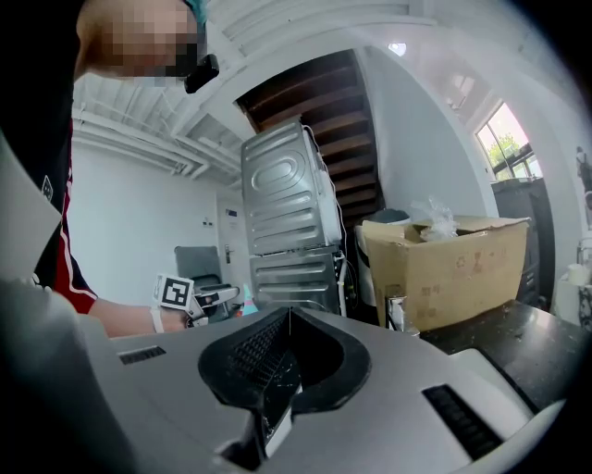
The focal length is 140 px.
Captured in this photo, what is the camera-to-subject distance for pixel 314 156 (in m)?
0.772

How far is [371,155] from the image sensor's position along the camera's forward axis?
1503 mm

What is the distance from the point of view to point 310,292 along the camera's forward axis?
67.2 cm

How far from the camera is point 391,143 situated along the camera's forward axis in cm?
112.2

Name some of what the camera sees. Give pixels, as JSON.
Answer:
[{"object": "brown cardboard box", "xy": [453, 268]}]

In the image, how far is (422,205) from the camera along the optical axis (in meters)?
0.417

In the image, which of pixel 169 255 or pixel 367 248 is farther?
pixel 169 255

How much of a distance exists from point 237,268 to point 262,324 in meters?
2.655

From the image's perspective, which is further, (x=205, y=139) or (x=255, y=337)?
(x=205, y=139)

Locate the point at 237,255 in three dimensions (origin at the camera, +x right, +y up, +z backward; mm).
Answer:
(-1094, -379, -2504)

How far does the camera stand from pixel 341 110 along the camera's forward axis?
3.843 feet

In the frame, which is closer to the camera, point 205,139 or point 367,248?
point 367,248

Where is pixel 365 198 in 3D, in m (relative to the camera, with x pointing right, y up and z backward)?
(1.066, 0.565, -1.952)

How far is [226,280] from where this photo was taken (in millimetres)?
2196

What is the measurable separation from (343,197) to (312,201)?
1.582m

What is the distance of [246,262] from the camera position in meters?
2.664

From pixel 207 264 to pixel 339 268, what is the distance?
1801mm

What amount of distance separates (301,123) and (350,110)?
97.3 centimetres
